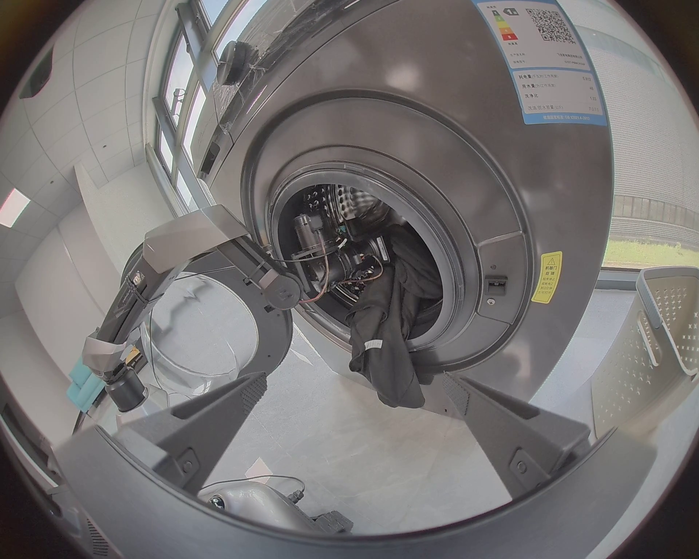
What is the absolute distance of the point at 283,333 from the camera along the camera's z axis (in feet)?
1.390

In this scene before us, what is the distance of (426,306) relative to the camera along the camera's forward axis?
1.093 ft

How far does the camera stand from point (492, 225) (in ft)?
0.418

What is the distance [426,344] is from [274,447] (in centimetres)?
64.3

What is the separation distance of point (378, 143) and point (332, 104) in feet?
0.177

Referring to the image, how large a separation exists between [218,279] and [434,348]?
0.410 meters

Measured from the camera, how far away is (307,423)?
53.6 cm

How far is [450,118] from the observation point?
3.70 inches

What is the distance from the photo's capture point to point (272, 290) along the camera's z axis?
248 mm

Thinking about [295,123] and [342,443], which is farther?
[342,443]

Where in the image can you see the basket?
(654, 342)

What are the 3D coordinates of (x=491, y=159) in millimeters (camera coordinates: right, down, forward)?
(96, -81, 97)

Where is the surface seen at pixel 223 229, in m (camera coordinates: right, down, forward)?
(-0.168, -0.067, 0.219)

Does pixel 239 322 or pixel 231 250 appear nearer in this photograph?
pixel 231 250

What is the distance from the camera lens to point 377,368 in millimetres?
306

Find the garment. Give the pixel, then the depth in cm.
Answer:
[385,342], 30.8 cm

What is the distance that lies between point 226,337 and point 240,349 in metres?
0.045

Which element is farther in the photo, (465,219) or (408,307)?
(408,307)

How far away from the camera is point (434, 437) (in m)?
0.377
